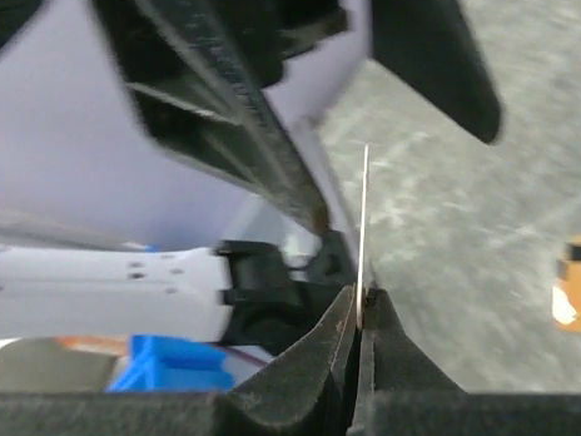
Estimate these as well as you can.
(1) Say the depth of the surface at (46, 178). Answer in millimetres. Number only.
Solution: 710
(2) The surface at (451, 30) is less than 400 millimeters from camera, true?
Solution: yes
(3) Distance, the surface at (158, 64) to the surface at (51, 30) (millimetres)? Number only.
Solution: 472
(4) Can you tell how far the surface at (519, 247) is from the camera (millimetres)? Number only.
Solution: 392
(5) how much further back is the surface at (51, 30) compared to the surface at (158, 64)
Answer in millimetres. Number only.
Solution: 408
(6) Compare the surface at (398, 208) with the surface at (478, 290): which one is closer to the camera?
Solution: surface at (478, 290)
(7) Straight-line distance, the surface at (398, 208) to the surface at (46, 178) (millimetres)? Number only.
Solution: 436
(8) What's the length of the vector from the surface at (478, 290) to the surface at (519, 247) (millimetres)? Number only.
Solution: 49
